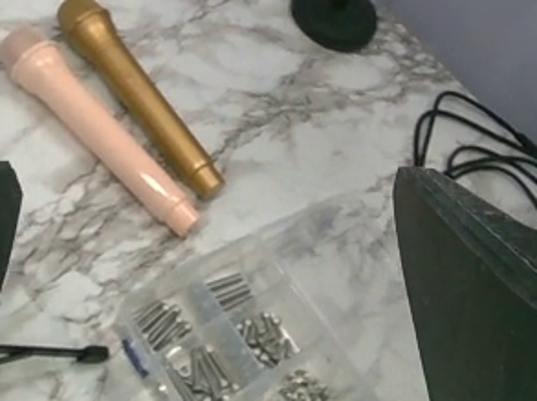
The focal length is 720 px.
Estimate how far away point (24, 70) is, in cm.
61.8
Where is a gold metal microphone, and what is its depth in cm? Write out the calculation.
Pixel: (87, 24)
Edge pixels: (66, 0), (218, 186)
Apparent span = sqrt((218 - 66)^2 + (186 - 0)^2) = 240 px
Physical span ≈ 22.9 cm
Distance from the camera = focal length * physical span / apparent span = 720 * 22.9 / 240 = 68.7 cm
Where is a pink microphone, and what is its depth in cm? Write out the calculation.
Pixel: (35, 61)
Edge pixels: (7, 36), (195, 223)
Apparent span = sqrt((195 - 7)^2 + (223 - 36)^2) = 265 px
Physical span ≈ 23.2 cm
Distance from the camera = focal length * physical span / apparent span = 720 * 23.2 / 265 = 63.0 cm
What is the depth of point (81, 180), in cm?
60.6
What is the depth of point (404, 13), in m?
0.971
